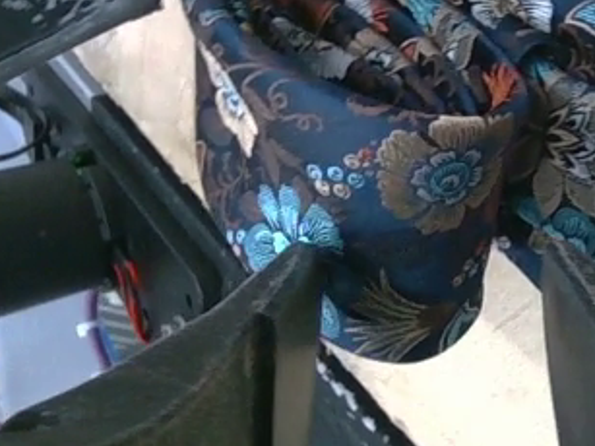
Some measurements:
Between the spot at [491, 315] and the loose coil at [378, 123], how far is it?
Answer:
approx. 0.090 metres
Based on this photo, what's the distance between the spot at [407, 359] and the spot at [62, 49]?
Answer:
approx. 0.089 metres
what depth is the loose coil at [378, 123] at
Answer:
approx. 0.131 metres
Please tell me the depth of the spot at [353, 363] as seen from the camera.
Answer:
approx. 0.272 metres
